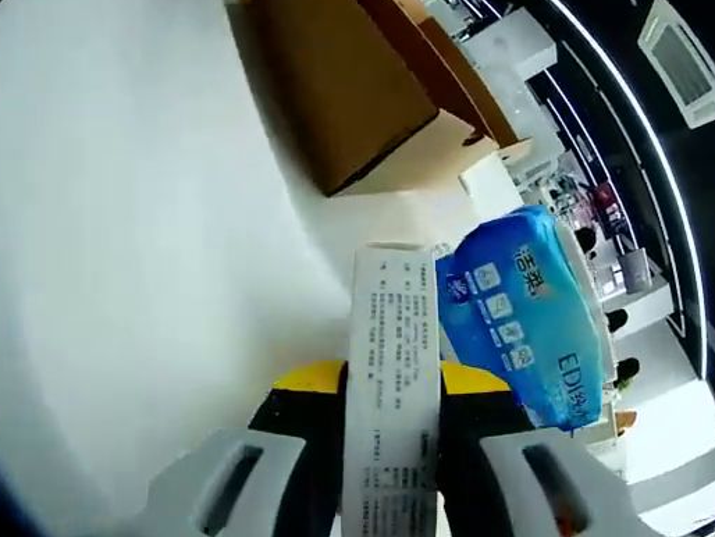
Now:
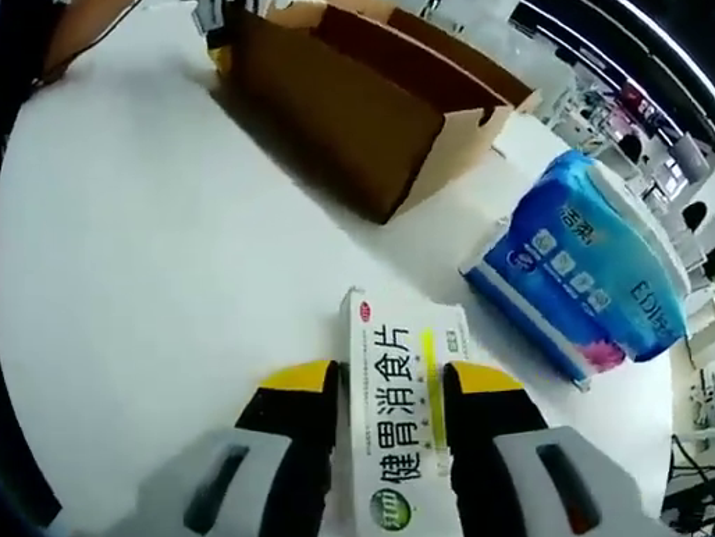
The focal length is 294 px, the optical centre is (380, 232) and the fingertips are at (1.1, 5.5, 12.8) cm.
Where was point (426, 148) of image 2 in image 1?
[404, 136]
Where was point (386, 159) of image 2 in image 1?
[361, 130]
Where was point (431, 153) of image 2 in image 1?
[409, 144]
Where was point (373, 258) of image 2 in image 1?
[303, 227]
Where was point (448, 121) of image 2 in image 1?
[440, 119]
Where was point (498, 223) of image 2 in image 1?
[438, 247]
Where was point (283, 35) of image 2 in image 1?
out of view
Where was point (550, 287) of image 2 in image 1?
[474, 326]
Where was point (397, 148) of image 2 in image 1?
[376, 124]
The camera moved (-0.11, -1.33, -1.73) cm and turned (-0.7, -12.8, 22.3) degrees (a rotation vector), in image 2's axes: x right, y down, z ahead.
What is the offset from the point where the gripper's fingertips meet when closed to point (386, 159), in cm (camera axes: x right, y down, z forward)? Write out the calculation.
In image 1: (361, 130)
Lens distortion: small
Corrected for the turn = (361, 130) rotated by (0.7, 12.8, -22.3) degrees = (387, 129)
Shift in y = 129 - 159 = -30 px
Pixels from centre = 129 - 232 = -103 px
Depth = (focal length × move down - pixels from centre × move ahead) / shift = (294 × (-1.33) - (-103) × (-1.73)) / (-30) = (-391.02 - 178.19) / (-30) = -569.21 / (-30) = 19.0 cm
Right of the camera = (x - centre x) × depth / focal length = (386 - 380) × 19.0 / 294 = 0.4 cm
Down from the camera = (y - centre y) × depth / focal length = (159 - 232) × 19.0 / 294 = -4.7 cm
Offset = (right, down, depth) - fingertips = (0.4, -4.7, 19.0) - (1.1, 5.5, 12.8) = (-0.7, -10.2, 6.2) cm
Between the fingers? no
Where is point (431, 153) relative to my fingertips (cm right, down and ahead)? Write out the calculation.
In image 1: (409, 144)
Lens distortion: small
Corrected for the turn = (409, 144) rotated by (0.7, 12.8, -22.3) degrees = (438, 119)
Shift in y = 119 - 153 = -34 px
Pixels from centre = 119 - 232 = -113 px
Depth = (focal length × move down - pixels from centre × move ahead) / shift = (294 × (-1.33) - (-113) × (-1.73)) / (-34) = (-391.02 - 195.49) / (-34) = -586.51 / (-34) = 17.3 cm
Right of the camera ≈ 3.1 cm
Down from the camera ≈ -4.8 cm
Offset = (right, down, depth) - fingertips = (3.1, -4.8, 17.3) - (1.1, 5.5, 12.8) = (2.0, -10.3, 4.5) cm
Between the fingers? no
